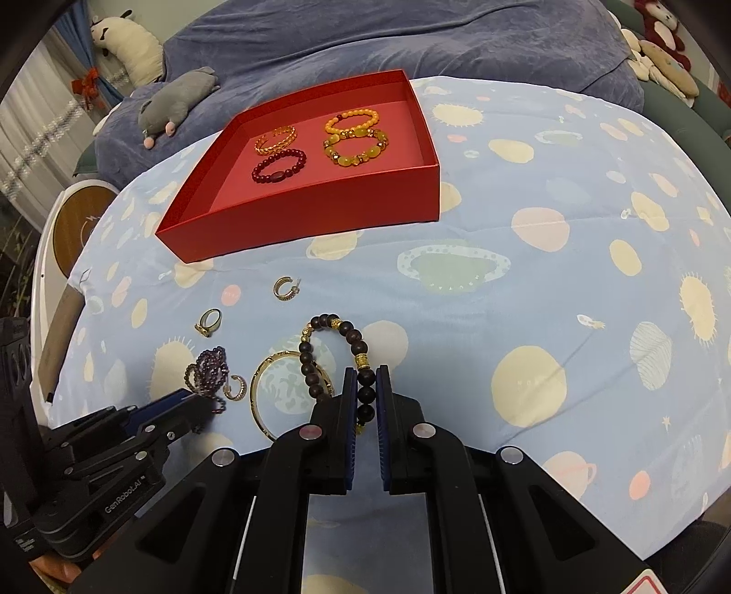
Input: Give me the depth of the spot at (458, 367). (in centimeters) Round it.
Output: ~15 centimetres
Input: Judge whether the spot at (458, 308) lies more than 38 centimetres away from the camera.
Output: No
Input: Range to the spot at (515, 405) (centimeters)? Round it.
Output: ~13 centimetres
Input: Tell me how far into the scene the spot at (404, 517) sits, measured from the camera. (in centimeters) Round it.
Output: ~12 centimetres
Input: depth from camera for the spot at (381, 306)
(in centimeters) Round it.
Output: ~17 centimetres
